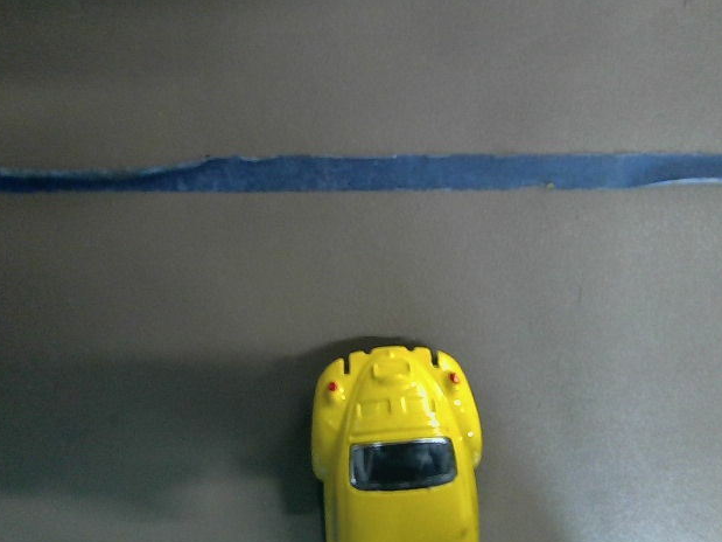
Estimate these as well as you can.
* **lens-to-pixel [713, 520] distance:** 180 millimeters.
* **range to pixel [448, 515]:** 129 millimeters.
* **lens-to-pixel [392, 285] distance:** 157 millimeters.
* **pixel [549, 402] or pixel [497, 29] farther away:** Pixel [549, 402].
* **depth reading for pixel [660, 439]:** 172 millimeters.
* **pixel [65, 407] range from camera:** 161 millimeters.
* **d(pixel [392, 285], pixel [497, 29]):** 75 millimeters.
